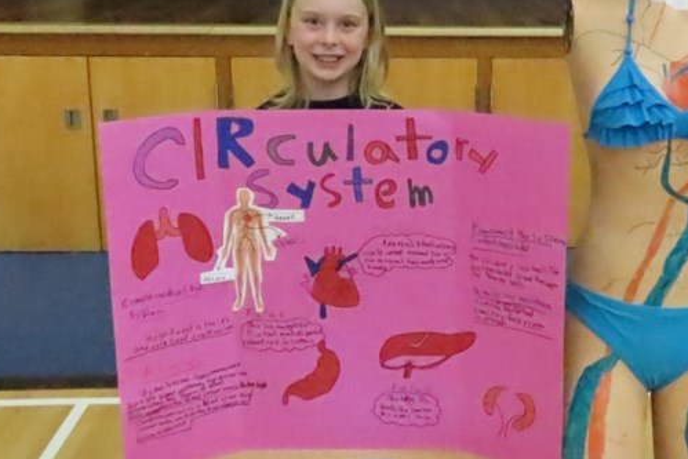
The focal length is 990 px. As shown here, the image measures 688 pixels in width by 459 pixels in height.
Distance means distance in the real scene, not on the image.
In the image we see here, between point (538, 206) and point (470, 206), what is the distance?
9 centimetres

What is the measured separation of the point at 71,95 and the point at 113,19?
15.0 inches

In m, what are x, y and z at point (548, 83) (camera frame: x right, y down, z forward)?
(0.84, -0.60, 4.00)

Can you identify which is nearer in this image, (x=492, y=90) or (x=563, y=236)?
(x=563, y=236)

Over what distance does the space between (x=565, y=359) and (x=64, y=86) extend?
3159 mm

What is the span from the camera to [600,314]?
138 centimetres

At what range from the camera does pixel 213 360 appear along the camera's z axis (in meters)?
1.32

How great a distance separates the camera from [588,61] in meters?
1.37

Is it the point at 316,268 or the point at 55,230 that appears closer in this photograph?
the point at 316,268

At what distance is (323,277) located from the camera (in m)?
1.31

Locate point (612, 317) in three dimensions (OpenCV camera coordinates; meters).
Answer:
(0.37, 0.12, 1.37)

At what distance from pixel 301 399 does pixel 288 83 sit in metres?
0.75

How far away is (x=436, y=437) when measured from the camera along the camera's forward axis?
1355mm

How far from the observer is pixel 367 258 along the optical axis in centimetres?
130

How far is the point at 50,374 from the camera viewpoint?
129 inches

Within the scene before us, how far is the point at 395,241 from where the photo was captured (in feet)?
4.24

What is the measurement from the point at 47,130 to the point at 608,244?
3.23m

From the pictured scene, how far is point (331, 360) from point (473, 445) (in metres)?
0.22

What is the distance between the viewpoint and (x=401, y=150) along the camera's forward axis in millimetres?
1257

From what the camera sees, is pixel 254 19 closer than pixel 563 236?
No

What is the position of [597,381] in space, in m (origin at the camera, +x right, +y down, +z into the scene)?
(0.35, 0.21, 1.37)
